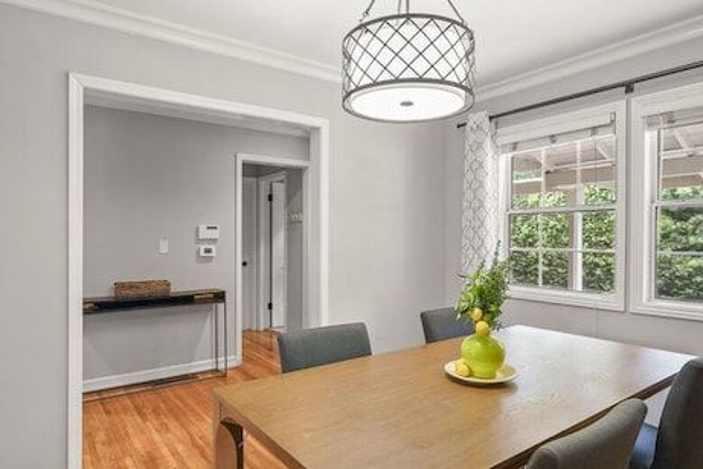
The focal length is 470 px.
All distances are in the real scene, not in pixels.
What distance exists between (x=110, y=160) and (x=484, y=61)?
10.1 ft

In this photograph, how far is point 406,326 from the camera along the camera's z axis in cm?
378

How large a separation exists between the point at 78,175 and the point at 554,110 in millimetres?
3009

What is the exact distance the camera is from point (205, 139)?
4.43 metres

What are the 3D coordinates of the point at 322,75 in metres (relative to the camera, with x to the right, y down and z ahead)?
(-0.20, -1.11, 3.28)

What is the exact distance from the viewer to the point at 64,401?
2386 mm

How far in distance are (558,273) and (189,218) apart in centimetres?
320

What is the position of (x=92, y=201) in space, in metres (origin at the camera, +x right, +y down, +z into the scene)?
(-2.13, -0.27, 3.90)

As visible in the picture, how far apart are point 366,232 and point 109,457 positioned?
7.12ft

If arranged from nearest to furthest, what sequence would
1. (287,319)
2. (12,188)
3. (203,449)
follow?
(12,188) < (203,449) < (287,319)

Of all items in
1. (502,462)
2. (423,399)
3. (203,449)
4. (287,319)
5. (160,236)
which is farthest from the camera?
(287,319)

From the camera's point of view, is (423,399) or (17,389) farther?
(17,389)

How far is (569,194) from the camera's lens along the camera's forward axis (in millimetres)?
3284

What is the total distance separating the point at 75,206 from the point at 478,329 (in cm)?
206

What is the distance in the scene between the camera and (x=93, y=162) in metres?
3.91

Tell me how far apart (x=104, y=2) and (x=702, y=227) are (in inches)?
137

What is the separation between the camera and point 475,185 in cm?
359

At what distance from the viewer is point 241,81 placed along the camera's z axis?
2.97 m

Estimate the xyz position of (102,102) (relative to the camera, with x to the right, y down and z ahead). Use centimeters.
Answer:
(-201, -107, 387)

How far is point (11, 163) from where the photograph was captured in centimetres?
228

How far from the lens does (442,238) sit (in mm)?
4010

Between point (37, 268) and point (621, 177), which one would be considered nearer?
point (37, 268)

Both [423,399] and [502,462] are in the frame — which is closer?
[502,462]
